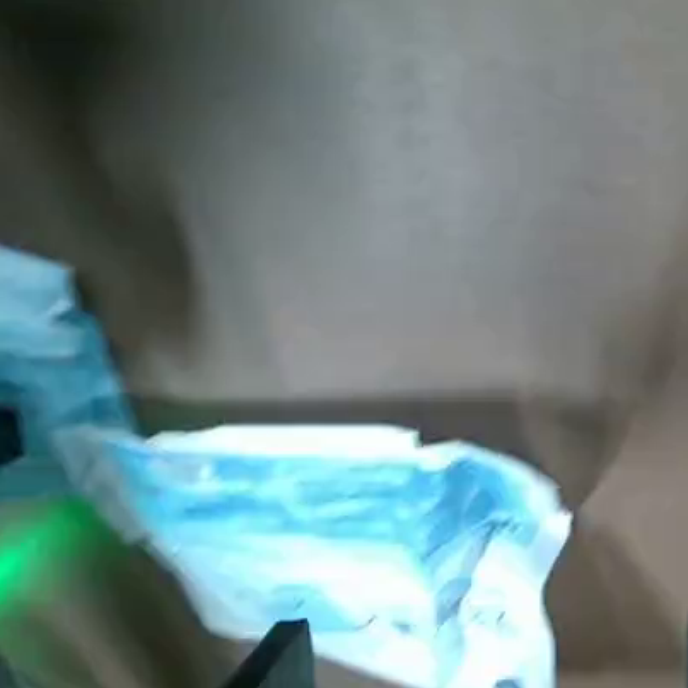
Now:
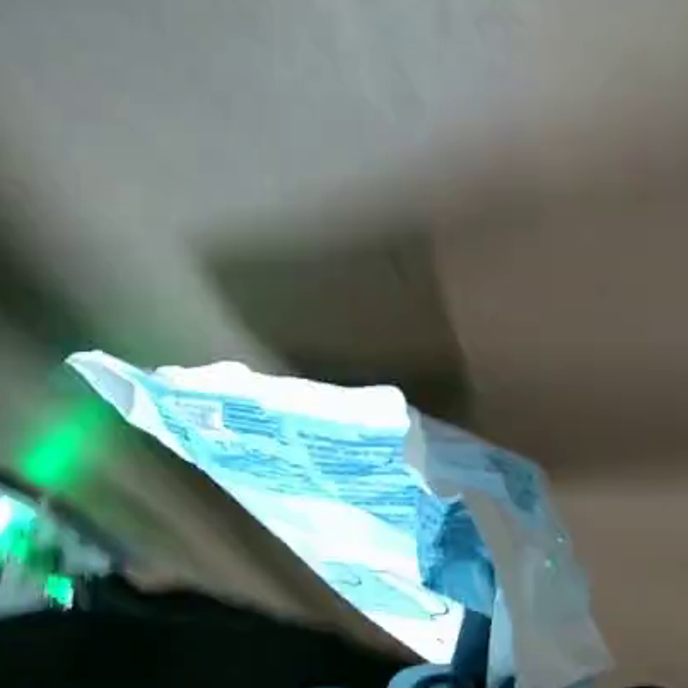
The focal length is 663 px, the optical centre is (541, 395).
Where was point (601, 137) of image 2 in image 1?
[617, 318]
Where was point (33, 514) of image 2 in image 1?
out of view
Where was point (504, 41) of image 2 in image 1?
[546, 234]
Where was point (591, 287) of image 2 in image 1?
[591, 447]
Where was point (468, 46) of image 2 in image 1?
[514, 234]
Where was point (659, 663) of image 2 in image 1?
out of view
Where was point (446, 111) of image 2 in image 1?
[485, 282]
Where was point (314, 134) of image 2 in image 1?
[364, 287]
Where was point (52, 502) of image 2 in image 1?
out of view
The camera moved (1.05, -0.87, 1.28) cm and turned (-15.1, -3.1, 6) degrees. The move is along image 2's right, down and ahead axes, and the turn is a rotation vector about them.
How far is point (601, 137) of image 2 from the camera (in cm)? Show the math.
In image 1: (617, 318)
Lens distortion: small
Corrected for the turn = (617, 318) rotated by (15.1, 3.1, -6) degrees = (642, 119)
Shift in x = 642 - 601 = 41 px
Pixels from centre = 642 - 541 = 101 px
Depth = (focal length * move right - pixels from centre * move ahead) / shift = (663 * 1.05 - 101 * 1.28) / 41 = (696.15 - 129.28) / 41 = 566.87 / 41 = 13.8 cm
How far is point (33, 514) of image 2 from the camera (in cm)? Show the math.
In image 1: out of view, so can't triangulate
Estimated depth: about 61.8 cm
